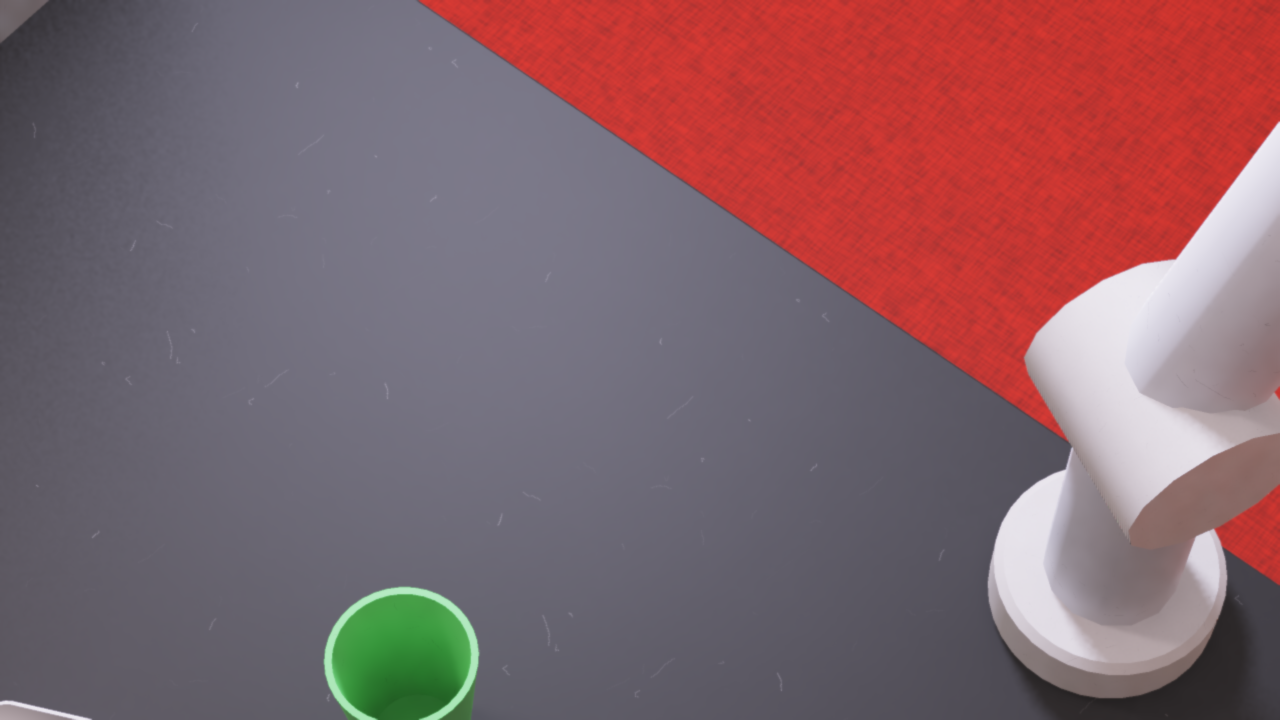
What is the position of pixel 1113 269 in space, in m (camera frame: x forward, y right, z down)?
(2.221, 0.369, -0.071)

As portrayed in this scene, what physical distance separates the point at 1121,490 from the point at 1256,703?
0.712 ft

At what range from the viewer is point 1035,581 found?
4.254 feet

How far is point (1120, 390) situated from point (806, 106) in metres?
1.185

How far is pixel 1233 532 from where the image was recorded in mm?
2110

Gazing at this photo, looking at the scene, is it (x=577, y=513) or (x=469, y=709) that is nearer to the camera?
(x=469, y=709)

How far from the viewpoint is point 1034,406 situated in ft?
7.095

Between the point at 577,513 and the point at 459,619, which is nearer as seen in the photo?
the point at 459,619

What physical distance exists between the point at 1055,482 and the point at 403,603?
0.311 m

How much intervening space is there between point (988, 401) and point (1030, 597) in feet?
0.412

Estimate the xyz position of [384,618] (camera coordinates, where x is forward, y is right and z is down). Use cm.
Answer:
(124.5, -11.2, 11.3)

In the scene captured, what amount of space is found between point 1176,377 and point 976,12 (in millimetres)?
1264

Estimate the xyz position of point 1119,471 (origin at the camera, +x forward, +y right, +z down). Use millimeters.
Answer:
(1135, 191, 44)

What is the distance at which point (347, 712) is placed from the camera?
3.969 ft

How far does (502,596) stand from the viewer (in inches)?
52.48

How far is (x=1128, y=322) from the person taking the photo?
1141mm

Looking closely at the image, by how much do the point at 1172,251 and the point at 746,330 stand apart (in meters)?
0.906

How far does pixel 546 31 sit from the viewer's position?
7.665ft

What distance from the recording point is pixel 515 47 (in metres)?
2.329

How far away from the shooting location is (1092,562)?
4.069ft
